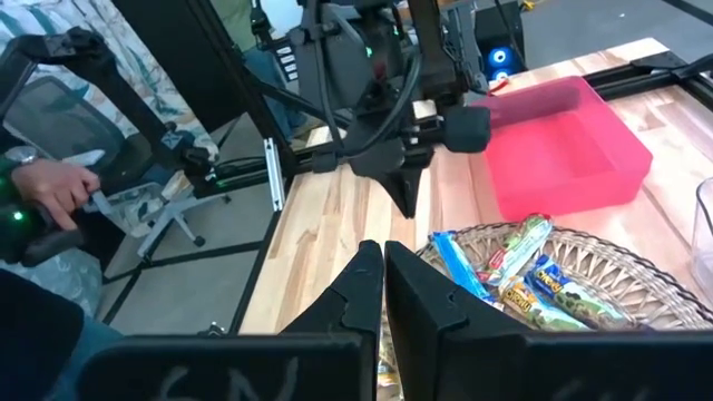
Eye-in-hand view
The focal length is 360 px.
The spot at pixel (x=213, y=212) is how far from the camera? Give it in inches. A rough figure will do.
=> That's 98 inches.
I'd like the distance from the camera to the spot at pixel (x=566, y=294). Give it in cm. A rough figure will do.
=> It's 39 centimetres away.
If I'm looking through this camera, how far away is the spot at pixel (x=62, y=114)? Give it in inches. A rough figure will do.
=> I'd estimate 87 inches.
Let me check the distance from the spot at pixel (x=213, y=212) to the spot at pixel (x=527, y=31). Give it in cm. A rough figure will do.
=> That's roughly 278 centimetres.
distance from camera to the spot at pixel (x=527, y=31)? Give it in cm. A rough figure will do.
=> Somewhere near 287 centimetres.
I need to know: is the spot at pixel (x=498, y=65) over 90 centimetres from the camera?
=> yes
